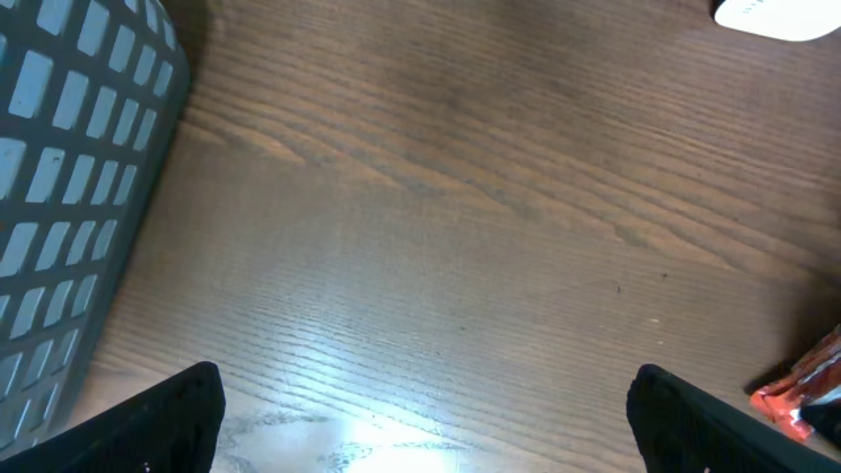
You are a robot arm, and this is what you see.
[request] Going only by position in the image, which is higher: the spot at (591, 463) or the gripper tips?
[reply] the gripper tips
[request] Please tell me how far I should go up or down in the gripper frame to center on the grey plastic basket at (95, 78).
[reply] 2.0 in up
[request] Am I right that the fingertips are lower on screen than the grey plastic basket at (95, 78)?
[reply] yes
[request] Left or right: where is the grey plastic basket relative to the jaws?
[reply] left
